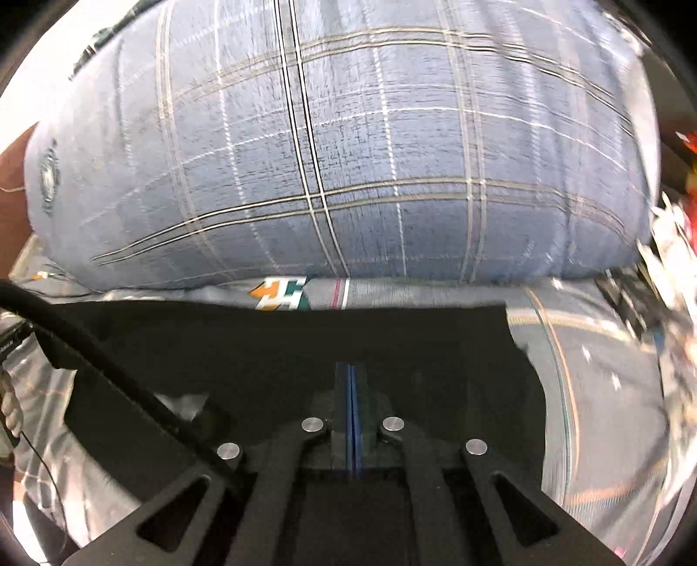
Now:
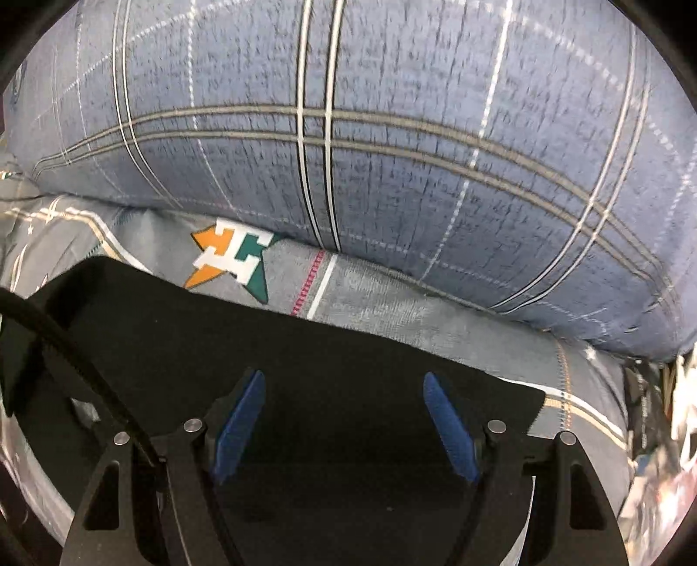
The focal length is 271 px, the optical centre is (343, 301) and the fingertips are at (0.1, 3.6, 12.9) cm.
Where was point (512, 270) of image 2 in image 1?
[450, 243]
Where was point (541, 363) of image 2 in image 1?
[512, 300]
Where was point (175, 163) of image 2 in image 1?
[235, 242]
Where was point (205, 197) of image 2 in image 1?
[257, 262]
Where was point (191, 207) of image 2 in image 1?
[243, 274]
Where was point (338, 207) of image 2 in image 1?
[341, 245]
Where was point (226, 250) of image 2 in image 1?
[277, 293]
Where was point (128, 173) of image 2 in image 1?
[192, 258]
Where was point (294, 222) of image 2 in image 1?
[318, 263]
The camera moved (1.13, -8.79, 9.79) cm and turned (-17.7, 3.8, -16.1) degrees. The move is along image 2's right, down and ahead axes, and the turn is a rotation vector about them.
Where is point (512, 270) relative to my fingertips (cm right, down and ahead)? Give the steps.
Same point in image 1: (450, 243)
Lens distortion: significant, but it mostly cancels in the depth
Without the rotation = (450, 243) rotated by (17.7, -3.8, 16.1) degrees = (465, 184)
Disparity in y = 184 - 270 = -86 px
Pixels from centre = 184 - 301 = -117 px
Depth = (focal length × move down - pixels from centre × move ahead) / disparity = (271 × (-8.79) - (-117) × 9.79) / (-86) = (-2382.09 - (-1145.43)) / (-86) = -1236.66 / (-86) = 14.4 cm
Right of the camera ≈ 10.5 cm
Down from the camera ≈ -1.9 cm
From the fingertips = (right, down, depth) - fingertips = (10.5, -1.9, 14.4) - (0.1, 3.6, 12.9) = (10.4, -5.5, 1.5) cm
Between the fingers? no
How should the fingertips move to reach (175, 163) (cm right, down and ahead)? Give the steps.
Same point in image 1: (235, 242)
Lens distortion: too large to triangulate
Estimated depth ≈ 15.0 cm
Right of the camera ≈ -12.3 cm
Down from the camera ≈ -10.0 cm
From the fingertips = (right, down, depth) - fingertips = (-12.3, -10.0, 15.0) - (0.1, 3.6, 12.9) = (-12.4, -13.6, 2.1) cm
Between the fingers? no
